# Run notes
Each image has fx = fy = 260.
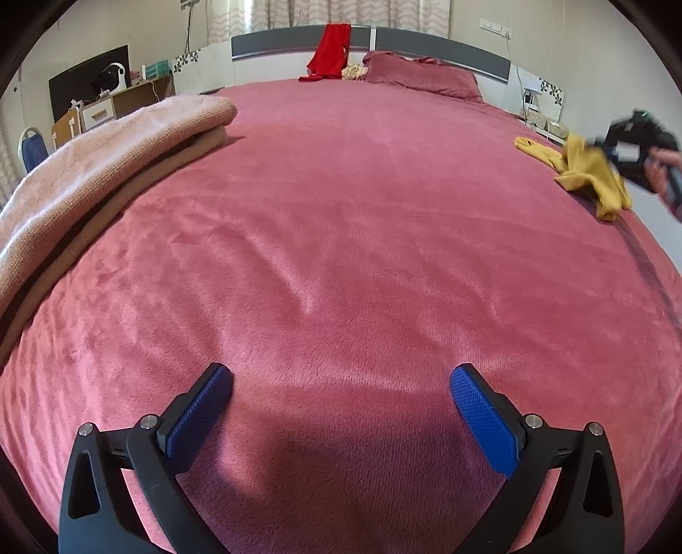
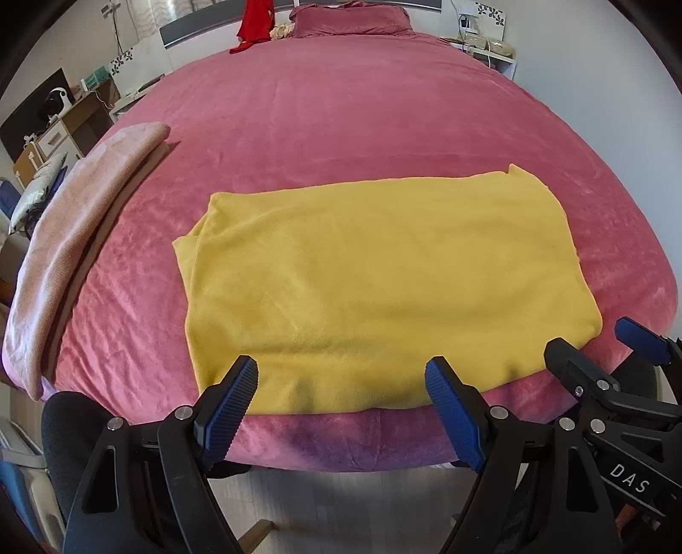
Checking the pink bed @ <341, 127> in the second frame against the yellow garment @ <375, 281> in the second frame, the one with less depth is the yellow garment.
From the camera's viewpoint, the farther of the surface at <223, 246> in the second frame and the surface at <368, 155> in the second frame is the surface at <368, 155> in the second frame.
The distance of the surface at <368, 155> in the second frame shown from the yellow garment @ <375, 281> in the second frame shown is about 0.196 m.
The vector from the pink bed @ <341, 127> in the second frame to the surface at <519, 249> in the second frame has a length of 0.304 m.
